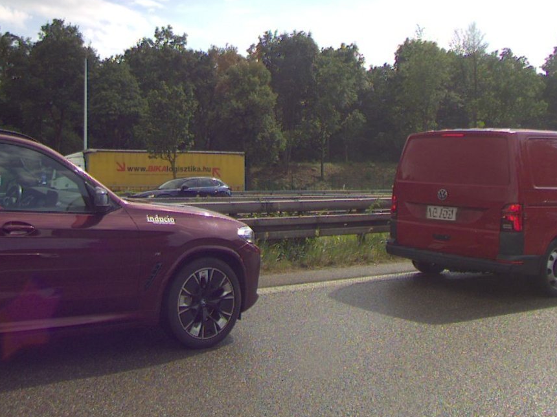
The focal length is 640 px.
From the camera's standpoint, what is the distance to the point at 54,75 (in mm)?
59177

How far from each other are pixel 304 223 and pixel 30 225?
6.22 meters

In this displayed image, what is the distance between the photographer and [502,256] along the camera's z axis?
25.2ft

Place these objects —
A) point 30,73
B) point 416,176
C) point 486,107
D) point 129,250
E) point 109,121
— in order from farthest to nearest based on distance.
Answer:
point 486,107, point 109,121, point 30,73, point 416,176, point 129,250

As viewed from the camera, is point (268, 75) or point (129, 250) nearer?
point (129, 250)

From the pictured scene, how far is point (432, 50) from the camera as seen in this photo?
76.8 metres

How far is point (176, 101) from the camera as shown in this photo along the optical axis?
39.9 metres

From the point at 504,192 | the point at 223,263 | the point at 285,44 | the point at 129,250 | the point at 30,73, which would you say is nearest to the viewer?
the point at 129,250

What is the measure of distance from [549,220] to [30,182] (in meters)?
5.92

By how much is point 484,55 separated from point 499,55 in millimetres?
1626

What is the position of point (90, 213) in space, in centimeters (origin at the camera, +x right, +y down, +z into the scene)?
(-135, 4, 445)

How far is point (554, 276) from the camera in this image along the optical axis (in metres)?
7.75

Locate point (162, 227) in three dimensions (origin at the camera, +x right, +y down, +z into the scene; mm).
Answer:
(-889, 148, 4837)

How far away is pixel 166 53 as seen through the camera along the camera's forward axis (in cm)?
6652

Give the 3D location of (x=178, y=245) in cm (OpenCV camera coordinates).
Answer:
(-77, 27, 489)

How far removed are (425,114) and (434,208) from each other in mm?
72214

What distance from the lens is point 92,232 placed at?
4415mm

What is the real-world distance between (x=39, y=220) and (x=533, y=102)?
7985cm

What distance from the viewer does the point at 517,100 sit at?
78395mm

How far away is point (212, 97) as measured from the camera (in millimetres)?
66863

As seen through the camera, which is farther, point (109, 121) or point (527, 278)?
point (109, 121)

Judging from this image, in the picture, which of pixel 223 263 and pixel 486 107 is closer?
pixel 223 263

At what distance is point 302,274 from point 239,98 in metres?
52.6
